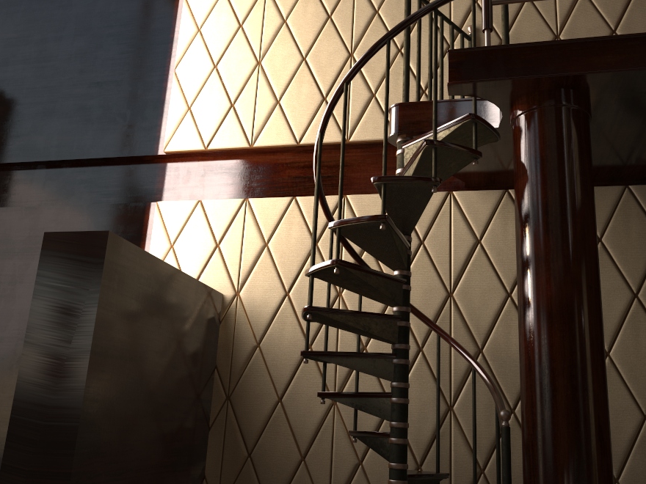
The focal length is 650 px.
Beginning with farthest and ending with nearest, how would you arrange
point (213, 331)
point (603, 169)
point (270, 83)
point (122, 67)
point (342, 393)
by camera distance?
point (122, 67), point (270, 83), point (213, 331), point (603, 169), point (342, 393)

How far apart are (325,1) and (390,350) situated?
7.49ft

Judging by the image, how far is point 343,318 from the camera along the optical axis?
9.29 ft

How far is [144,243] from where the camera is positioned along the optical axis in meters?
4.03

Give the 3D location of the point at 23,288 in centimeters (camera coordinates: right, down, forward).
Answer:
(-191, 30, 414)

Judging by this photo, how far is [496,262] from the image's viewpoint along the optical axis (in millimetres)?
3450

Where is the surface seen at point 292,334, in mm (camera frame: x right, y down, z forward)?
(-169, 510, 3603)

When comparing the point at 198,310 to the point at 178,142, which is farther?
the point at 178,142

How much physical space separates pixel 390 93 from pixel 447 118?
0.89 meters

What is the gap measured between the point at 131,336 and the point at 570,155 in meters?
1.96

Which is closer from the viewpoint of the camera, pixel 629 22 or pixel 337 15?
pixel 629 22

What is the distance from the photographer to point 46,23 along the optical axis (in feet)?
15.6

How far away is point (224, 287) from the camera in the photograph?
378cm

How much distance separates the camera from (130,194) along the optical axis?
13.9ft

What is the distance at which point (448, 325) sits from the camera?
3.42 metres

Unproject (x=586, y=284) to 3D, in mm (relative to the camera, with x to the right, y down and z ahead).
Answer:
(981, 157, 2430)

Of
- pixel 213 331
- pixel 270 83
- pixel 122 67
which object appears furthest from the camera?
pixel 122 67

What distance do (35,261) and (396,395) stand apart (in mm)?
2620

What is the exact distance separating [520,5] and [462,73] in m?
1.52

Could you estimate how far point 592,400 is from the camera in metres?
2.31

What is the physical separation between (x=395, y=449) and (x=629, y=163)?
1864mm

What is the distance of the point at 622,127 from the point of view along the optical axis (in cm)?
293

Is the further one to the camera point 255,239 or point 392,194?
point 255,239
